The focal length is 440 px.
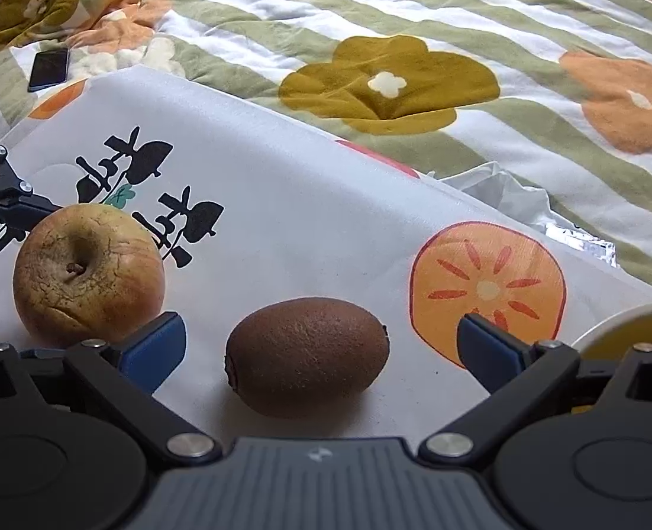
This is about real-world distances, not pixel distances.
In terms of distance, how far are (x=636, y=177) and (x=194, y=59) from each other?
701 mm

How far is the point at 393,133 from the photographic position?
50.8 cm

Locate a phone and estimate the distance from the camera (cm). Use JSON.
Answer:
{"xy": [48, 68], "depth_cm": 67.5}

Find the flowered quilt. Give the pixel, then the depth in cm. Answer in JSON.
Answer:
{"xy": [430, 27], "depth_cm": 64.5}

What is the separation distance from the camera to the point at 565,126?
51.2cm

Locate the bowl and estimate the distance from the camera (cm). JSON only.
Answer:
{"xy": [608, 327], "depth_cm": 16.2}

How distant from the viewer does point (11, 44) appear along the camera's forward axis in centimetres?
69.3

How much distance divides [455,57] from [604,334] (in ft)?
1.818

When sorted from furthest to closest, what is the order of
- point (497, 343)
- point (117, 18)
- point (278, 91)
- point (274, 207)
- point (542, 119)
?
point (117, 18)
point (278, 91)
point (542, 119)
point (274, 207)
point (497, 343)

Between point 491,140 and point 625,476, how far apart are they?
0.507 metres

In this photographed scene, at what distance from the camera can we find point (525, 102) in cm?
53.1

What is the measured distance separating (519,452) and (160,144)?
28.3 cm

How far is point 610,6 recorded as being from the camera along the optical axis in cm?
66.7

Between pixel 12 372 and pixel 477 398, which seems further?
pixel 477 398

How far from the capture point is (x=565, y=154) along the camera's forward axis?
0.491m

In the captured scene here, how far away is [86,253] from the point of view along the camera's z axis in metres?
0.169

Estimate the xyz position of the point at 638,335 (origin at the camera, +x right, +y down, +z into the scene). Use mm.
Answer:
(144, 37, 165)

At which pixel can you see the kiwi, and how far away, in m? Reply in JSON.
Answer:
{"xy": [306, 355], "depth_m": 0.170}

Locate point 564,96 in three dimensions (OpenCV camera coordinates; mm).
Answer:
(352, -237, 543)

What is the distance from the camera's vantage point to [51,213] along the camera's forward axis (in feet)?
0.576

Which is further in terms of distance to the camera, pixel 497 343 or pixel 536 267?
pixel 536 267
